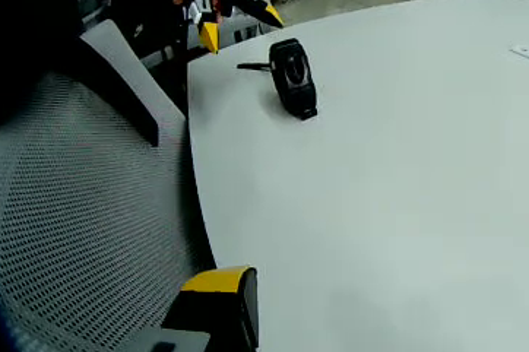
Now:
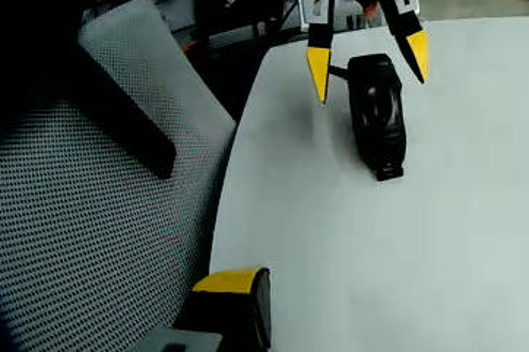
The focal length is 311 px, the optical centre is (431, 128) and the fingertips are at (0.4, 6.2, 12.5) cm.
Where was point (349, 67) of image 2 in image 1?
[271, 52]
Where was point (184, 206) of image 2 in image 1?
[168, 176]
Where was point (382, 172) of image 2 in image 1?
[304, 114]
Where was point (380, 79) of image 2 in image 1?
[295, 52]
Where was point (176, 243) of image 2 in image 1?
[166, 213]
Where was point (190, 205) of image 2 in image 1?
[170, 175]
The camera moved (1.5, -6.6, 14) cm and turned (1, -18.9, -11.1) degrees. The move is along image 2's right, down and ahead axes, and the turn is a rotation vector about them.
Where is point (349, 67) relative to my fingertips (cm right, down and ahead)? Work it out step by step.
In image 1: (271, 52)
Lens distortion: too large to triangulate
Estimated depth ≈ 26.5 cm
Right of the camera ≈ -7.2 cm
Down from the camera ≈ -5.4 cm
From the fingertips = (right, down, depth) − fingertips = (-7.2, -5.4, 26.5) − (0.4, 6.2, 12.5) = (-7.6, -11.6, 14.0) cm
Between the fingers? no
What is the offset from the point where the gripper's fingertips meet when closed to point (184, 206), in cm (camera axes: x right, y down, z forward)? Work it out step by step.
In image 1: (168, 176)
Lens distortion: too large to triangulate
Estimated depth ≈ 21.0 cm
Right of the camera ≈ -22.4 cm
Down from the camera ≈ 7.1 cm
From the fingertips = (right, down, depth) − fingertips = (-22.4, 7.1, 21.0) − (0.4, 6.2, 12.5) = (-22.8, 0.9, 8.5) cm
Between the fingers? no
